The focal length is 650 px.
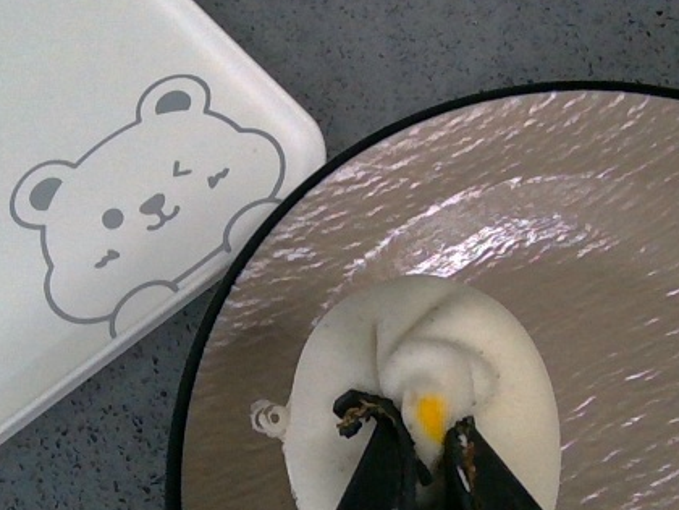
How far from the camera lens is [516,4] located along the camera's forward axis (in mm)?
287

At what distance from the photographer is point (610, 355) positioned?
0.610 feet

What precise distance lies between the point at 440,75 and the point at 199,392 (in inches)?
6.73

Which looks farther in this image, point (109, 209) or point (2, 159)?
point (2, 159)

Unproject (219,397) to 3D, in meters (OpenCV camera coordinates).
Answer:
(-0.033, 0.039, 0.176)

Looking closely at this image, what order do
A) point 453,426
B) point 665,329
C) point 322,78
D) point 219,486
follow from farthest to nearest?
point 322,78 → point 665,329 → point 219,486 → point 453,426

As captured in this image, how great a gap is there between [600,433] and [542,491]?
0.288ft

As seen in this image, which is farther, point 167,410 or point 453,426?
point 167,410

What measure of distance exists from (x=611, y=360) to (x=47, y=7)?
1.046ft

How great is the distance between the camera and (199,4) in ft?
1.055

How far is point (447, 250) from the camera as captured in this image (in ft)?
0.668

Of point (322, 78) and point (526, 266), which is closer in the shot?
point (526, 266)

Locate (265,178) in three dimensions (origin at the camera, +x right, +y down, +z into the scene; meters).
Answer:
(-0.029, -0.030, 0.264)

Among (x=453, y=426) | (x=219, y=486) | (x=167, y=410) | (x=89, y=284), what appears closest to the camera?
(x=453, y=426)

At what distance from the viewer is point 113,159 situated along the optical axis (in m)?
0.283

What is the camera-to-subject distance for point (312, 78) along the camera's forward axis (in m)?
0.287

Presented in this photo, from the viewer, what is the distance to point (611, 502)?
16.5 cm

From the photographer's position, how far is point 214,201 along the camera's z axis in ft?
0.864

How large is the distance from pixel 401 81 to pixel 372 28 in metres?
0.035

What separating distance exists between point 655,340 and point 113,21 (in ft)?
0.929

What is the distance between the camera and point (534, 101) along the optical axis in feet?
0.649

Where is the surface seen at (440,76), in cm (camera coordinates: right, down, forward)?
(4.3, -7.4, 27.5)

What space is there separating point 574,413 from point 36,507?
17.9 centimetres
